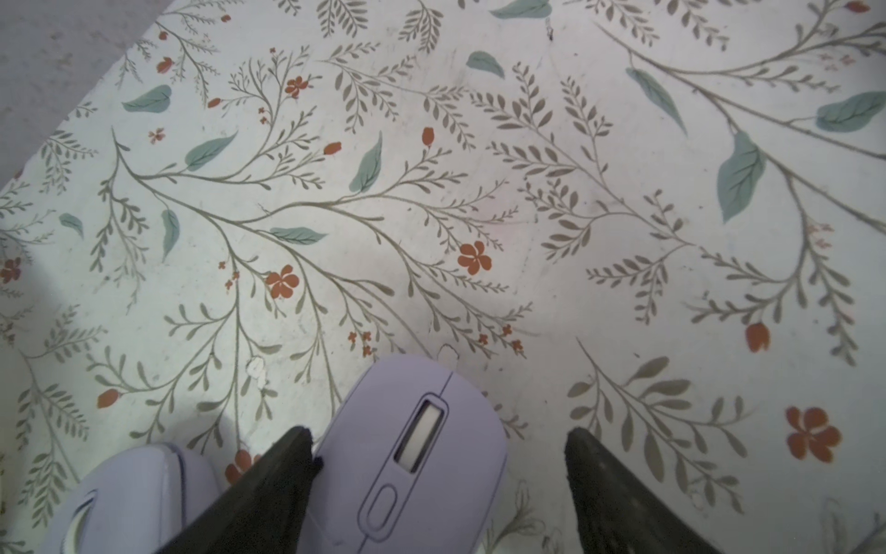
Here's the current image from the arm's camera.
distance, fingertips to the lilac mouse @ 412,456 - 9 millimeters
